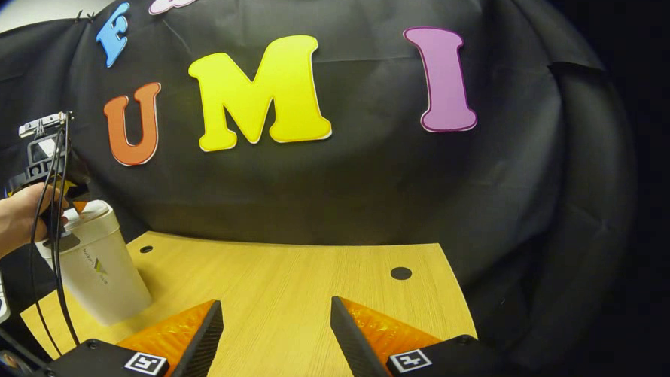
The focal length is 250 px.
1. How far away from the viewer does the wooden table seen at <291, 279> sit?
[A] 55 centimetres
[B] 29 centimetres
[A]
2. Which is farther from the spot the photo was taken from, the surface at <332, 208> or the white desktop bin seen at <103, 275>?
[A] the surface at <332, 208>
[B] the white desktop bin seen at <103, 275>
[A]
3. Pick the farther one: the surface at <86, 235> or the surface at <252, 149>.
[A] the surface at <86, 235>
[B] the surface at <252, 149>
[B]
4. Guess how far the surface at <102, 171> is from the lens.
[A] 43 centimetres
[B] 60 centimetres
[B]
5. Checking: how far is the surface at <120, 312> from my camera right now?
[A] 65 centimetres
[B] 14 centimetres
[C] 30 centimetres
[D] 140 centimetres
[C]
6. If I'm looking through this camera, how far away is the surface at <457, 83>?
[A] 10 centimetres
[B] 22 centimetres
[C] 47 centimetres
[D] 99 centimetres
[C]
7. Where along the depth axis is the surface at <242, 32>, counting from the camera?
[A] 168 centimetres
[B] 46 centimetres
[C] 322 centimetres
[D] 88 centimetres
[B]
